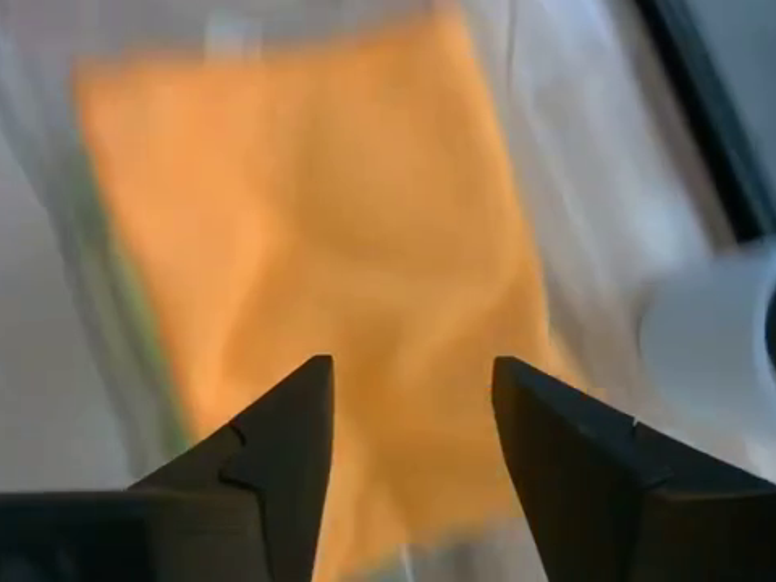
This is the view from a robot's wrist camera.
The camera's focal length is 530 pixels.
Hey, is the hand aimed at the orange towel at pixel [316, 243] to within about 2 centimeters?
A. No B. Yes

A

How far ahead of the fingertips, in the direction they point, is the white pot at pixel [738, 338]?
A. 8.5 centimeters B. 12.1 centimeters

B

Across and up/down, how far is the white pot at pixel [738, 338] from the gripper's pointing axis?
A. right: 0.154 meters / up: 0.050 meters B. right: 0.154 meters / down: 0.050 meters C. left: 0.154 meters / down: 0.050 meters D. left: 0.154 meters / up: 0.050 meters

B

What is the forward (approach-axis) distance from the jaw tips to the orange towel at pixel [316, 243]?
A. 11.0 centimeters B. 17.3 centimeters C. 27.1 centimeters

A

